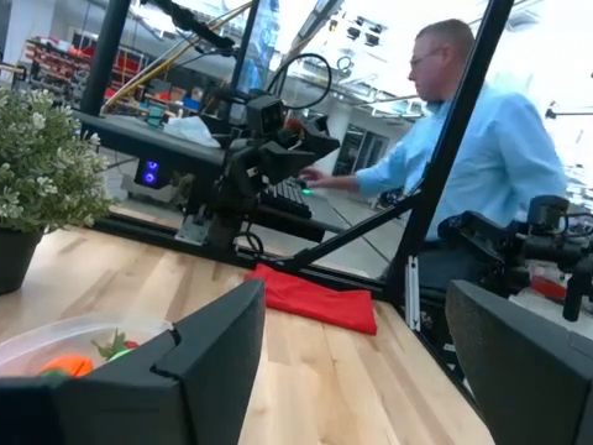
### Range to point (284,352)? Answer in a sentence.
The depth is 53.3 cm.

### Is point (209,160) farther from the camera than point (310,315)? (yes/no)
yes

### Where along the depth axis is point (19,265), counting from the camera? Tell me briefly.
Somewhere near 47.2 cm.

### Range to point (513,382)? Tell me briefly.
Estimated at 7.3 cm.

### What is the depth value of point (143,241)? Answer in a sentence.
The depth is 77.3 cm.

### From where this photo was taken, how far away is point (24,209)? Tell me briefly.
40.5 cm, roughly.

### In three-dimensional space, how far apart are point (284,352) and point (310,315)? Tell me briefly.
~13.6 cm

